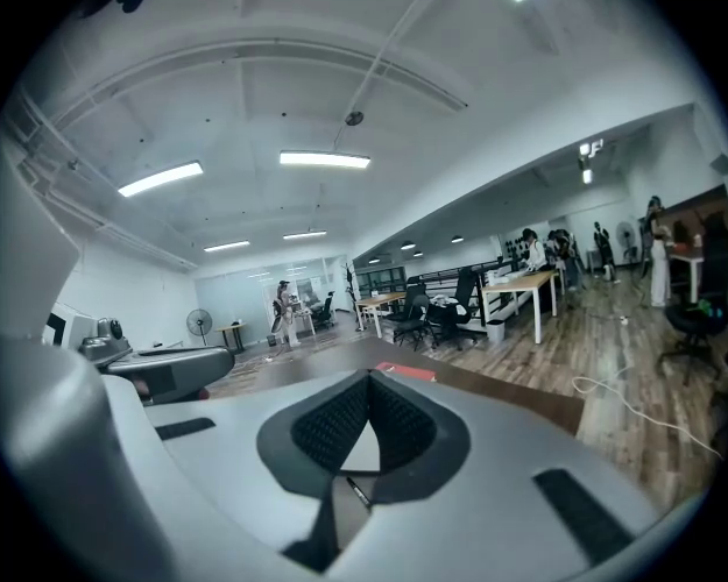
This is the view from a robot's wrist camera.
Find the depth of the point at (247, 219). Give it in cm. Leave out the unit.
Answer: 409.5
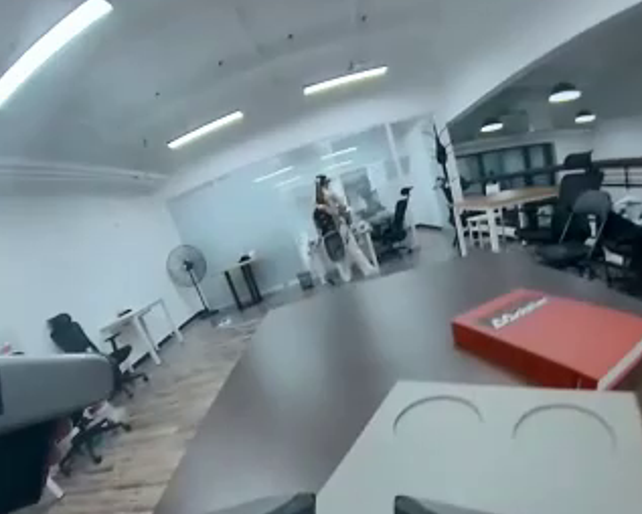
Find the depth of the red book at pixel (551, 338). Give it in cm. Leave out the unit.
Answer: 30.6
